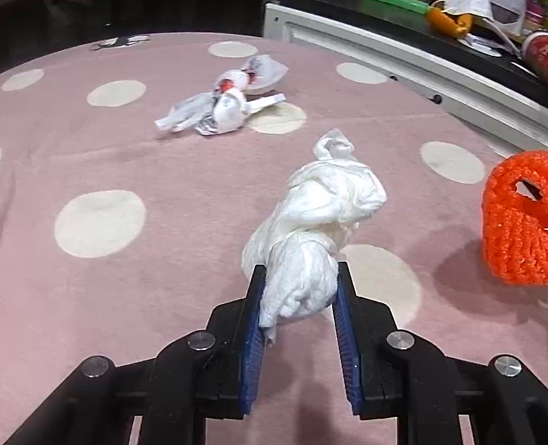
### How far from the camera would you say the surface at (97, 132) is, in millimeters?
I'd estimate 302 mm.

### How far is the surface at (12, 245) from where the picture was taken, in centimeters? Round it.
It's about 20 cm away.

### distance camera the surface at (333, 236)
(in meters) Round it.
Around 0.12 m.

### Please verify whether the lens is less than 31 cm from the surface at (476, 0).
no

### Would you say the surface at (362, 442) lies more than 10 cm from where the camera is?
yes

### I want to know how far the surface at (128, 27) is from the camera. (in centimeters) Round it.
Around 110 cm.

